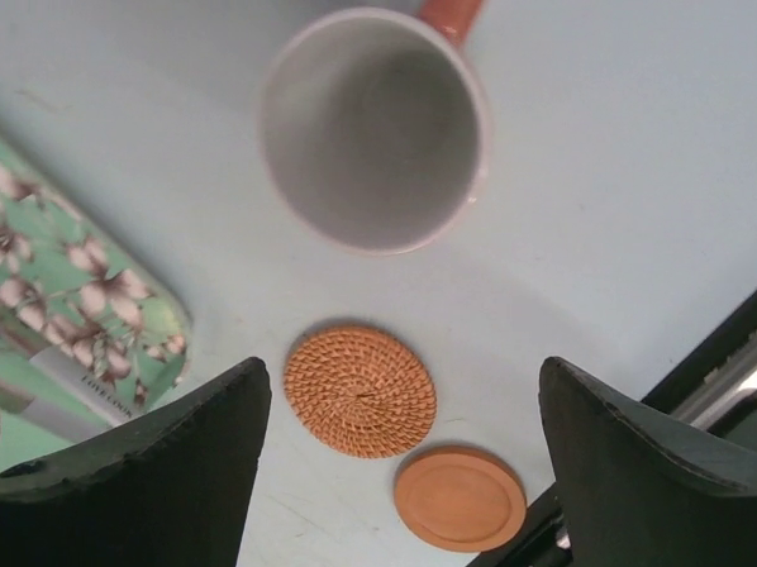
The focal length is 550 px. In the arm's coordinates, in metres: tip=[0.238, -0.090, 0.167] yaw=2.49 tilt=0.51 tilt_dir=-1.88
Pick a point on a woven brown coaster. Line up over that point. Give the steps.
Woven brown coaster: pixel (361, 395)
Spot straight below the gripper: (461, 221)
Gap right in the picture ≈ -0.060 m
Gap up in the picture ≈ -0.115 m
Picture right, in the arm's axes = (cos(yaw), sin(yaw)) = (cos(2.49), sin(2.49)) = (-0.795, 0.606)
Picture up, in the arm's axes = (-sin(yaw), cos(yaw)) = (-0.606, -0.795)
Move = gap right × picture right + gap up × picture up = -0.060 × (-0.795, 0.606) + (-0.115) × (-0.606, -0.795) = (0.117, 0.055) m
Goal = tip + move = (0.238, -0.090) + (0.117, 0.055) = (0.355, -0.035) m
Distance to move = √(0.117² + 0.055²) = 0.129 m
Lined up before the move (within 0.02 m)? 0.129 ≥ 0.02, so no
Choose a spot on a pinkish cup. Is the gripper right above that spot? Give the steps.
Pinkish cup: pixel (375, 110)
Spot straight below the gripper: (461, 221)
Gap right in the picture ≈ -0.044 m
Gap up in the picture ≈ 0.057 m
Picture right, in the arm's axes = (cos(yaw), sin(yaw)) = (cos(2.49), sin(2.49)) = (-0.795, 0.606)
Picture up, in the arm's axes = (-sin(yaw), cos(yaw)) = (-0.606, -0.795)
Move = gap right × picture right + gap up × picture up = -0.044 × (-0.795, 0.606) + 0.057 × (-0.606, -0.795) = (0.000, -0.072) m
Goal = tip + move = (0.238, -0.090) + (0.000, -0.072) = (0.238, -0.162) m
Distance to move = √(0.000² + (-0.072)²) = 0.072 m
Lined up (within 0.02 m)? 0.072 ≥ 0.02, so no
